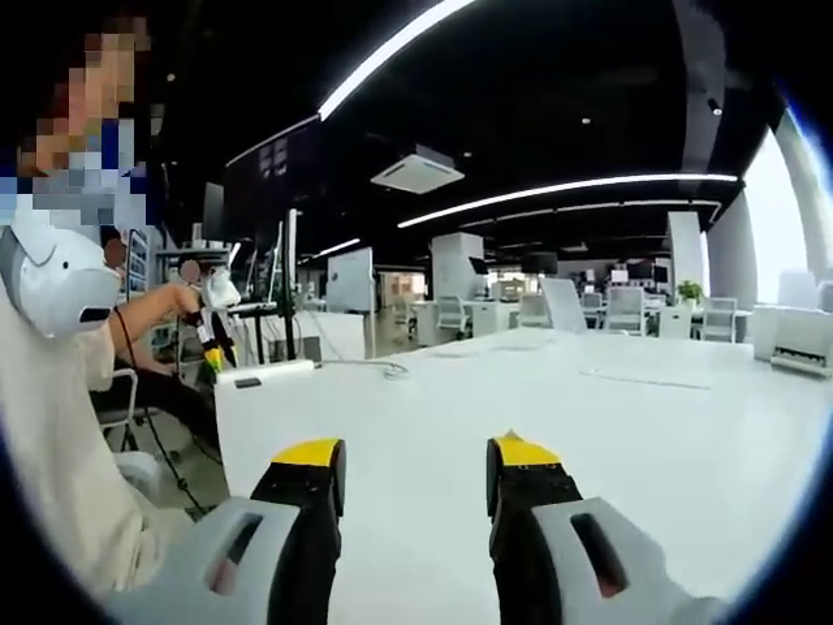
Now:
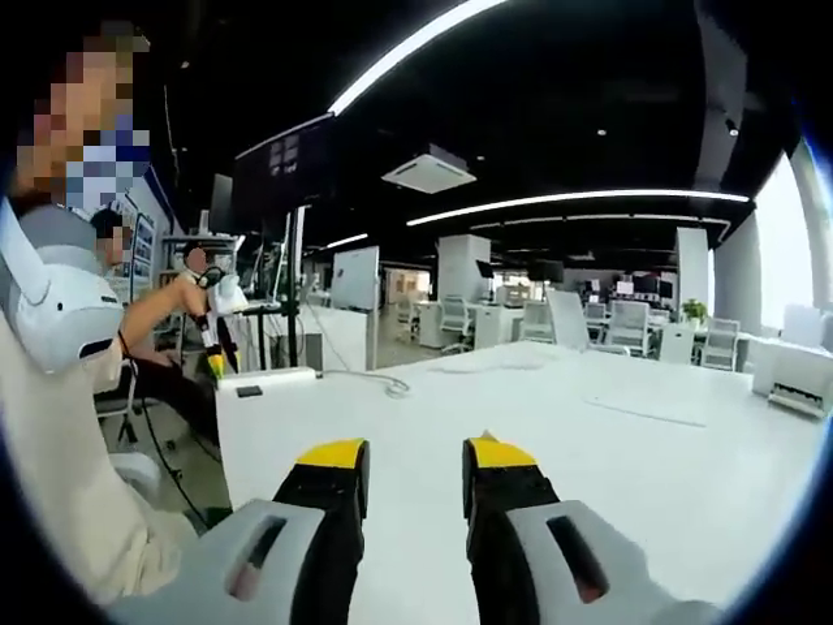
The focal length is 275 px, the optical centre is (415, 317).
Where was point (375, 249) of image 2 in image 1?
[368, 250]
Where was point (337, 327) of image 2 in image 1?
[334, 326]
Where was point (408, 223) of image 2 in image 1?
[399, 225]
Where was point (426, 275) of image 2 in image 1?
[420, 276]
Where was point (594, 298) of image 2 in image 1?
[589, 288]
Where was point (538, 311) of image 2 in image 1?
[534, 303]
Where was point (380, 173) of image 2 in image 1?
[369, 176]
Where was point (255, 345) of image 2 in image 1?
[254, 351]
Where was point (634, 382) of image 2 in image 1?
[634, 356]
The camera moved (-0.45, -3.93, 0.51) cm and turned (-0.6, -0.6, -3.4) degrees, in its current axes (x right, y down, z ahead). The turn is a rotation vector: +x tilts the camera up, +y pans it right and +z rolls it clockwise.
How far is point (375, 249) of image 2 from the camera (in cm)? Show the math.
Match in image 1: (368, 250)
Lens distortion: small
With the camera's turn undone = (368, 250) rotated by (0.6, 0.6, 3.4) degrees = (375, 244)
Parallax in y = 244 - 249 = -5 px, too small to triangulate
Depth by eye ≈ 250.0 cm
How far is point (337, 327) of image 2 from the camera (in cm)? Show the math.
Match in image 1: (334, 326)
Lens distortion: small
With the camera's turn undone = (334, 326) rotated by (0.6, 0.6, 3.4) degrees = (337, 318)
Parallax in y = 318 - 327 = -9 px, too small to triangulate
Depth by eye ≈ 208.7 cm
